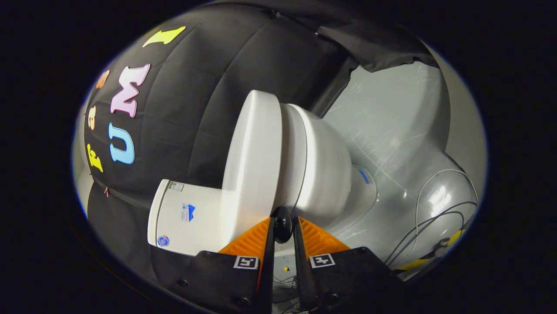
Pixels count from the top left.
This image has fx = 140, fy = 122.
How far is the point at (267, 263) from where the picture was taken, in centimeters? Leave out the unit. 6.1
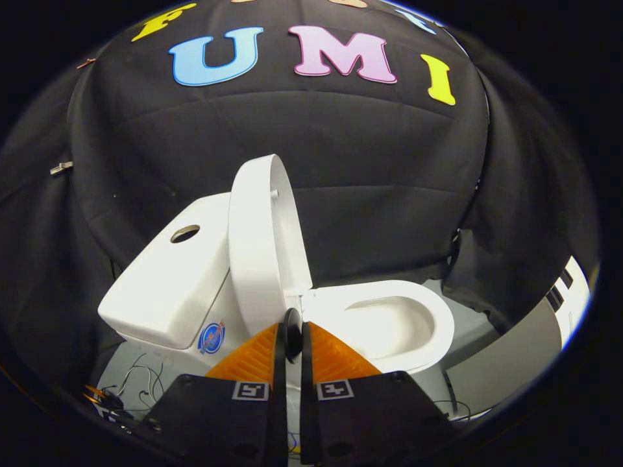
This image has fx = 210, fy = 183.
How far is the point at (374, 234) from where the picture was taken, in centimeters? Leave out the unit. 85.9
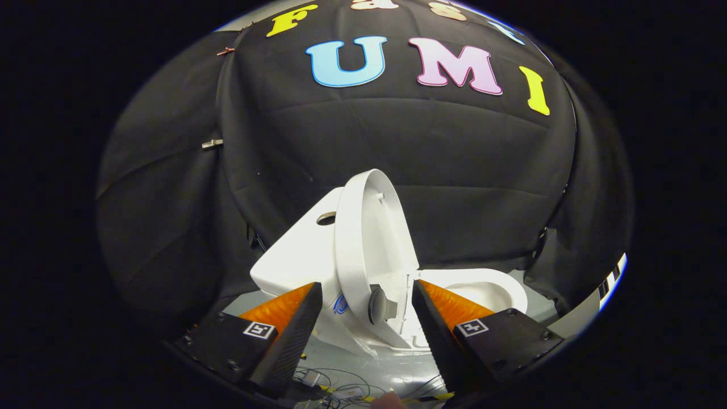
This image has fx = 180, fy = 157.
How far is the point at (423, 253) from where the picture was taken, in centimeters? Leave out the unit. 88.5
